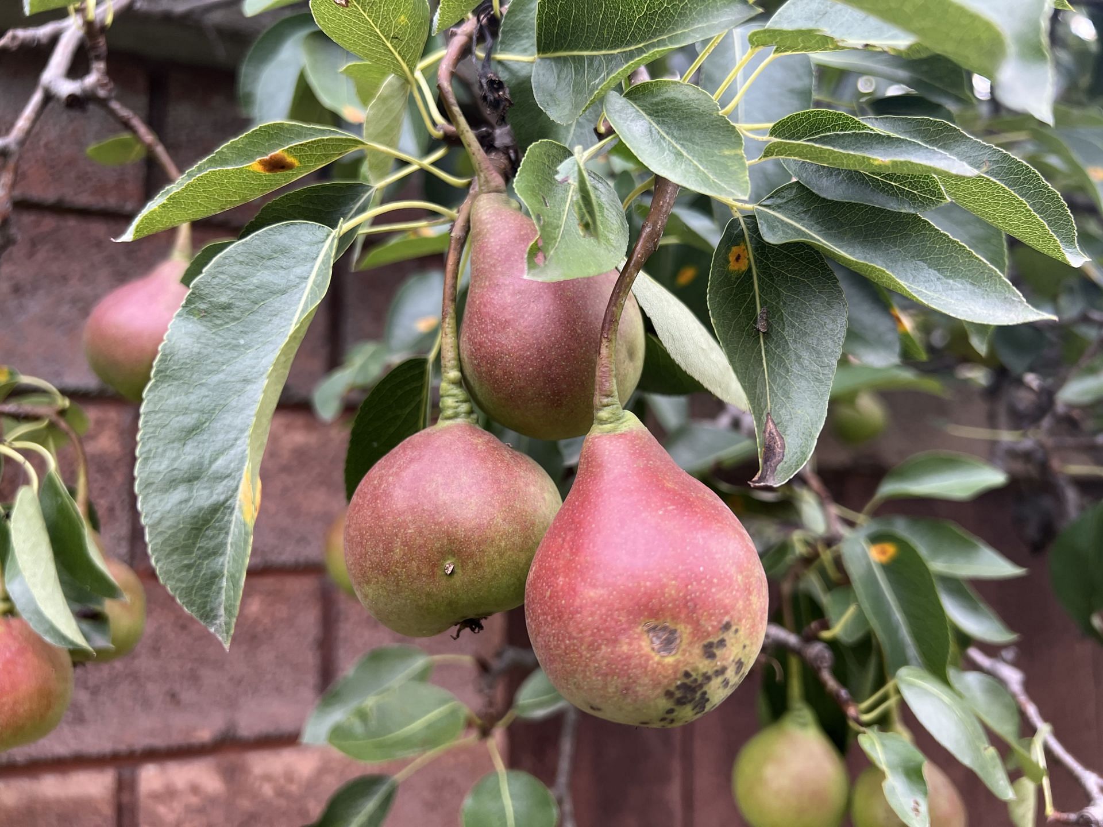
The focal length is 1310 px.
So how far is the pear stem located at 620,299 from pixel 718,182?
1.3 inches
Depth of pixel 508,505 from the viewer?
11.6 inches
What's the distance between the brown branch located at 816,663 and the pear located at 644,587?
8.7 inches
From this vantage point, how far off is the green leaf located at 224,410?
11.1 inches
If you measured from the camera, how much farther would the brown branch located at 816,663 be than the pear located at 644,587?
7.9 inches
How much extra distance from the camera does pixel 162,27 have compared with the pear stem located at 620,299?
11.8 inches
please estimate depth for pixel 305,234
12.4 inches
